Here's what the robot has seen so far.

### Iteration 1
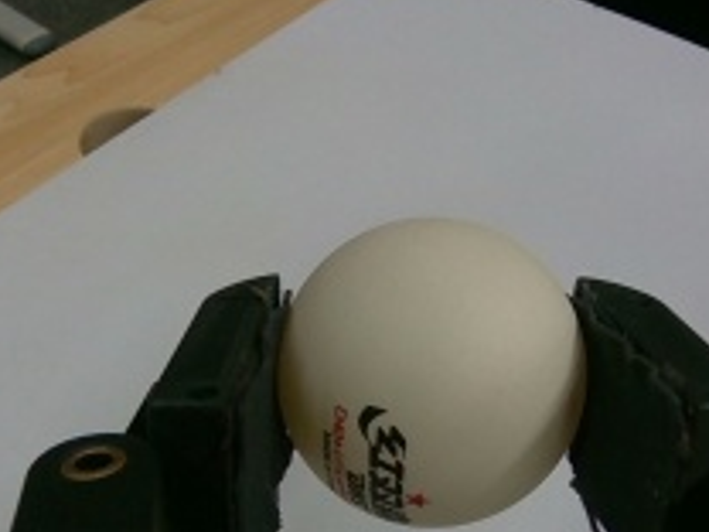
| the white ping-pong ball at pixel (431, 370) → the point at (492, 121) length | 31.5 centimetres |

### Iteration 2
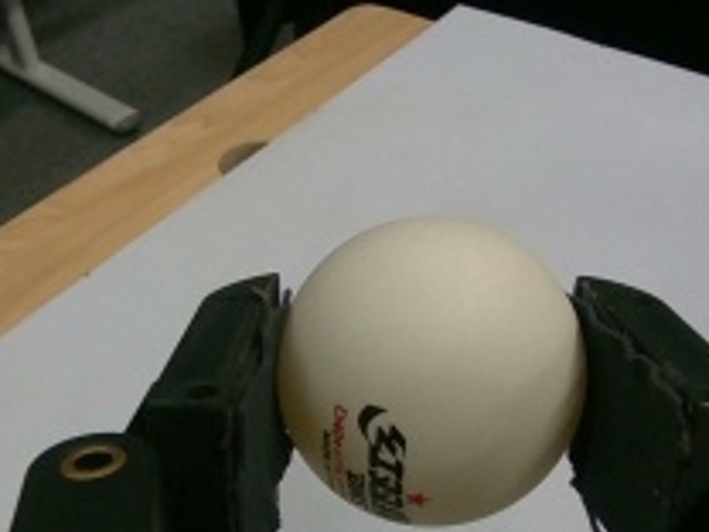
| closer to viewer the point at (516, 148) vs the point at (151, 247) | the point at (151, 247) |
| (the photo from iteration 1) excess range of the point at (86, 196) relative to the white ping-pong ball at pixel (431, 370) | 23.6 centimetres |
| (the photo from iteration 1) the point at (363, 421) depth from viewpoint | 8.0 centimetres |

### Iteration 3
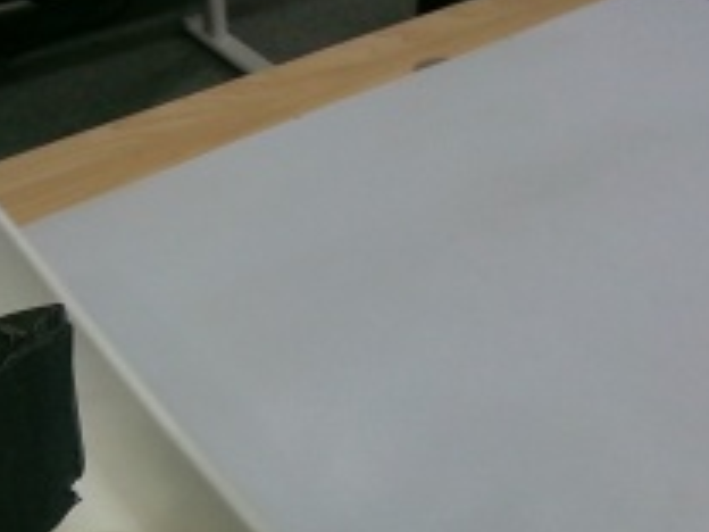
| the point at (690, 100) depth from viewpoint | 50.9 centimetres |
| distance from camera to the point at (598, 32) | 58.6 centimetres |

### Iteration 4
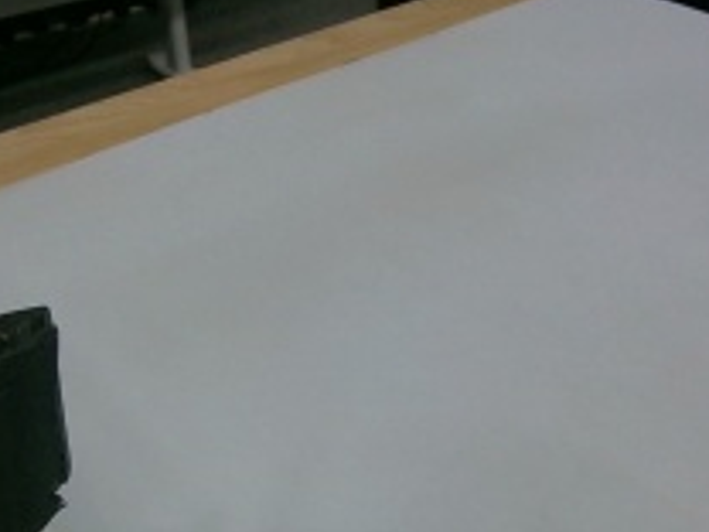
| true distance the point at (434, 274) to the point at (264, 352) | 8.8 centimetres |
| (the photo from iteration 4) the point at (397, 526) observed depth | 22.6 centimetres |
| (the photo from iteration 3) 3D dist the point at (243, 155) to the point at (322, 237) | 8.6 centimetres |
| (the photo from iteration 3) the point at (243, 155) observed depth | 43.0 centimetres |
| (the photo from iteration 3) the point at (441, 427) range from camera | 28.7 centimetres |
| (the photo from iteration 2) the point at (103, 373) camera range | 34.6 centimetres |
